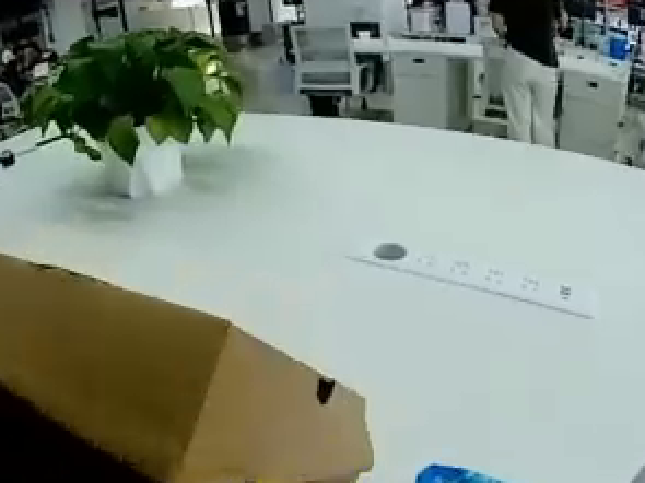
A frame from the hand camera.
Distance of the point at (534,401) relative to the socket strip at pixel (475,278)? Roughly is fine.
18 centimetres
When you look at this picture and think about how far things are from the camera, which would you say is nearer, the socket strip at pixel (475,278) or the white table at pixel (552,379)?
the white table
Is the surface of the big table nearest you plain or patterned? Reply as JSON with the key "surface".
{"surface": "plain"}
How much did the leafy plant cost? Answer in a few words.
Can't tell from the photo.
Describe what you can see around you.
I'm looking across a large white table with a curved edge, which holds a green plant in a white pot and a built-in white strip of sockets. A brown, cardboard-like object is at the lower left, and part of something bright blue shows at the bottom edge. Behind the table is an office-like area with desks, chairs and a person standing in a dark top and light trousers.
